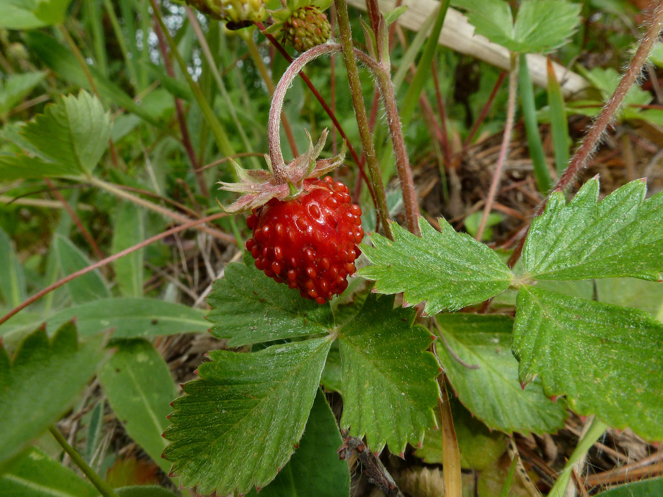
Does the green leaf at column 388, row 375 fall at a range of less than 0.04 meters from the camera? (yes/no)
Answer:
no
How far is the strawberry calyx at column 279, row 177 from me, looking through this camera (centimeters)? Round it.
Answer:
6 centimeters
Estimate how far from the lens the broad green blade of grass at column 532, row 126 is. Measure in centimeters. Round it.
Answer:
9 centimeters
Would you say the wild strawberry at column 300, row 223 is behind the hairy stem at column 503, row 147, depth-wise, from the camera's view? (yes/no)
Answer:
no
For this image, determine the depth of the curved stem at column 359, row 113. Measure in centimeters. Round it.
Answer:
6 centimeters
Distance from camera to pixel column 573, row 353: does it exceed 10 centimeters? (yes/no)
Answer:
no
